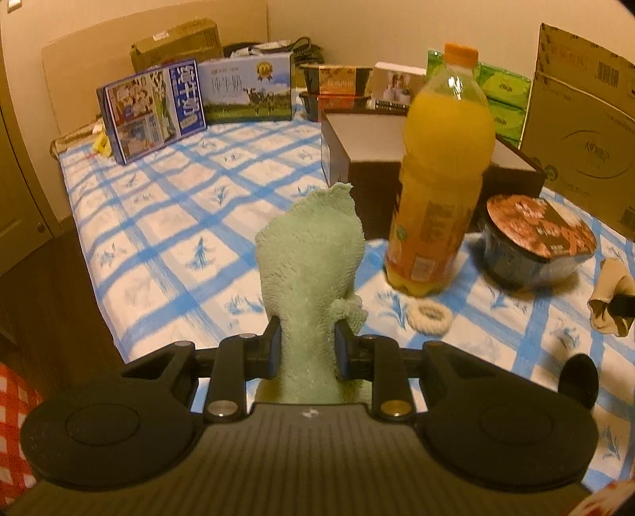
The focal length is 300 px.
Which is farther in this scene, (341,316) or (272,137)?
(272,137)

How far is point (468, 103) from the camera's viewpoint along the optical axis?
7.92 inches

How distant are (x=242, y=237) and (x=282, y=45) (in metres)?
1.372

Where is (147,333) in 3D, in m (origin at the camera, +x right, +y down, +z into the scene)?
(-0.183, 0.093, 0.289)

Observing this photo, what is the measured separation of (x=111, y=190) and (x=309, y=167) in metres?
0.444

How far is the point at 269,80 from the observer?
0.735m

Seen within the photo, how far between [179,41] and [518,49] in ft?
4.786

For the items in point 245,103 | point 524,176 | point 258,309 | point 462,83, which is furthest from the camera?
point 245,103

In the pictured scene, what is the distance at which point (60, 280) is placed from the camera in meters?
0.980

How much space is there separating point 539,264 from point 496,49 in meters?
1.084

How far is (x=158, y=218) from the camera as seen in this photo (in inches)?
17.88

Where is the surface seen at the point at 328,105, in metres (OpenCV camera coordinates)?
(0.053, -0.413, 0.768)

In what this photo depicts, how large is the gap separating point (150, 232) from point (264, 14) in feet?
5.813

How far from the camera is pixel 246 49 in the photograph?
1.201m

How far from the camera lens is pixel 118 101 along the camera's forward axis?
0.548 metres

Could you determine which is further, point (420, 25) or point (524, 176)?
point (420, 25)

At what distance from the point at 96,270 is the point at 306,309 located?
0.407 metres

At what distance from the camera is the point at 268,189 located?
51.4cm

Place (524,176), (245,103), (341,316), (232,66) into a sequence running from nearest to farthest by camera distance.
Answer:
(341,316) < (524,176) < (232,66) < (245,103)

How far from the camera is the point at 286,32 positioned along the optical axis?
1434mm

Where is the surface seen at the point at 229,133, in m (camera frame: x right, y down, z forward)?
(-0.222, -0.324, 0.752)

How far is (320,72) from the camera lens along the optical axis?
2.310 ft

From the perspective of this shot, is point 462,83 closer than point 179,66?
Yes
